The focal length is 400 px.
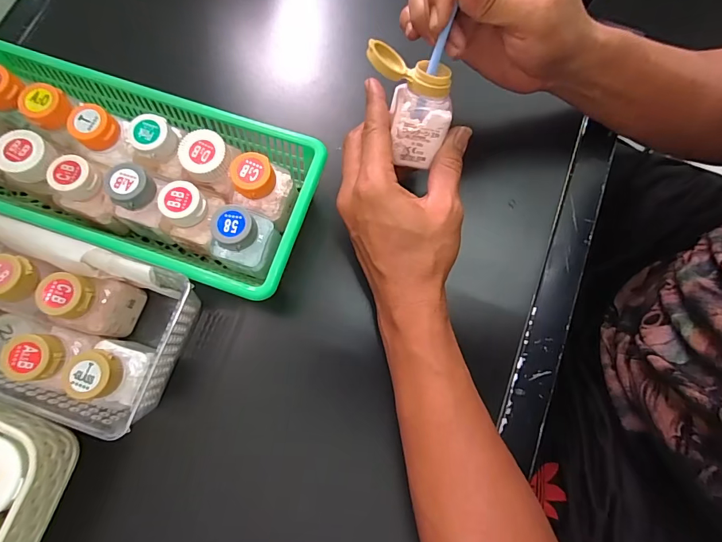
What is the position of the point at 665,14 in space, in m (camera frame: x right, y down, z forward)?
(0.693, -0.584, 0.904)

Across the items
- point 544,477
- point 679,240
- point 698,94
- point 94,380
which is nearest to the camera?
point 94,380

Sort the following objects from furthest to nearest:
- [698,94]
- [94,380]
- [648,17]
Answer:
1. [648,17]
2. [698,94]
3. [94,380]

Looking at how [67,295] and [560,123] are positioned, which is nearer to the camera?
[67,295]

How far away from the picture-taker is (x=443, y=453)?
0.250 metres

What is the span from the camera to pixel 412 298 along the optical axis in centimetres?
27.7

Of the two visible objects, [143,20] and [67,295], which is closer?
[67,295]

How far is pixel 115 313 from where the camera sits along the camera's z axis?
0.294 metres

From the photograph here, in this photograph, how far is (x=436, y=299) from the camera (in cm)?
27.8

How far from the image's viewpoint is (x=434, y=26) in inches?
10.09

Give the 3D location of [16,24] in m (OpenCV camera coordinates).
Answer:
(-0.343, -0.245, 0.396)

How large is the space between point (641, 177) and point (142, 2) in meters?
0.658

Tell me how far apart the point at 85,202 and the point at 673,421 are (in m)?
0.471

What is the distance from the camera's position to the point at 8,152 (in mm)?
284

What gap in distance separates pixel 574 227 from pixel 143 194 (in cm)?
35.8

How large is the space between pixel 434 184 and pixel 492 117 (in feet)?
0.647

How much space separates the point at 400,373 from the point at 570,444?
27.0cm

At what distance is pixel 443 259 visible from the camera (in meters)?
0.281

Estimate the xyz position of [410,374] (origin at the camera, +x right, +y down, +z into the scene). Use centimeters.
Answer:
(3.4, 7.1, 27.3)

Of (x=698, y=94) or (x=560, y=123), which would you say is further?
(x=560, y=123)

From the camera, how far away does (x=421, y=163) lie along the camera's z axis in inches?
12.06

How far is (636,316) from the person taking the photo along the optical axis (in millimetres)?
437

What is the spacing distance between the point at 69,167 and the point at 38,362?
136 mm
